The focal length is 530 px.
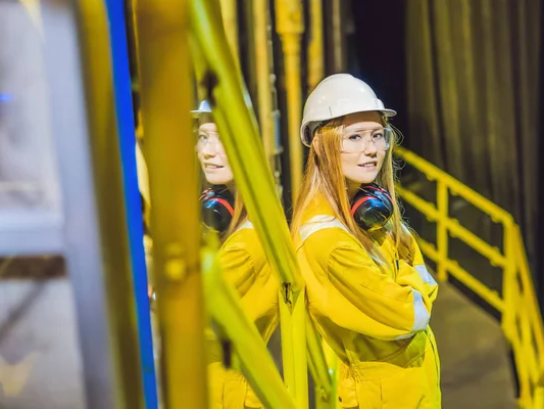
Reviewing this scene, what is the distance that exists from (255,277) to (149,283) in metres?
0.61

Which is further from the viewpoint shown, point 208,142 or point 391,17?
point 391,17

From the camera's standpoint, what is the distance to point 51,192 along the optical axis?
1.95ft

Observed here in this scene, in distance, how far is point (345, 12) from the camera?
1.77 meters

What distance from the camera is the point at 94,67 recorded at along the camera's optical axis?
45cm

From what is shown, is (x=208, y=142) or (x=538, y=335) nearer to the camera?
(x=208, y=142)

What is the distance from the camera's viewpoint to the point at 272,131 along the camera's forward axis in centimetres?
147

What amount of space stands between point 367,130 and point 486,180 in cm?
91

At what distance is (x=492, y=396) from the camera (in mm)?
1959

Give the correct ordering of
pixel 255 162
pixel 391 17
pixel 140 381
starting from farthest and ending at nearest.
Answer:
pixel 391 17 → pixel 255 162 → pixel 140 381

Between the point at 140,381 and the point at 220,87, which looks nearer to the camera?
the point at 140,381

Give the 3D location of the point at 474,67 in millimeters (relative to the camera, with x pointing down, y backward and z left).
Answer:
(-491, -1930, -728)

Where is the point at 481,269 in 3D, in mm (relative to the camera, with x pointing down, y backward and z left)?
(268, -2218, -866)

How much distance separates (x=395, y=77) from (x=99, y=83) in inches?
62.5

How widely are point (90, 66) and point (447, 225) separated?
6.19ft

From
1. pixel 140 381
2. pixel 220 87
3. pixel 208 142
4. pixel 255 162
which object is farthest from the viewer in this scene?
pixel 208 142

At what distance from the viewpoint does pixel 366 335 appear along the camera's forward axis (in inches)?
52.0

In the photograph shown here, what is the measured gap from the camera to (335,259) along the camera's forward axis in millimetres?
1239

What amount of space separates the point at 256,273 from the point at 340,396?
40 centimetres

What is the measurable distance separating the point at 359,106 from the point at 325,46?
46 centimetres

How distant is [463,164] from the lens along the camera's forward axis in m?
1.98

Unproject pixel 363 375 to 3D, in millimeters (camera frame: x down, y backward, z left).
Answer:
(427, -1333, -229)

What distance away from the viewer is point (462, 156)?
6.42 ft
